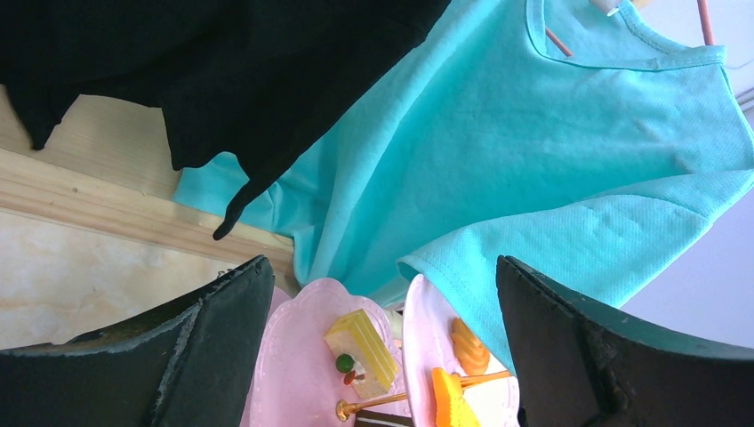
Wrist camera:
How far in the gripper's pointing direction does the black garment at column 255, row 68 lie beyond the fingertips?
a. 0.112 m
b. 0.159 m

b

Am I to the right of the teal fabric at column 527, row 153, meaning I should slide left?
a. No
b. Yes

a

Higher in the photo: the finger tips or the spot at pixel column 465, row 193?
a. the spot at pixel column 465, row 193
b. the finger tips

a

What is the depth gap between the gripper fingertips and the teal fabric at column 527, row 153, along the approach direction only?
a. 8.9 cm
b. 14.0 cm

b

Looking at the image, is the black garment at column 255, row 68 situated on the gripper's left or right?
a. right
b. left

b

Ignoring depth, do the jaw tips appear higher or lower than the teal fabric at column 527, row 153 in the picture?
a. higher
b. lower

b

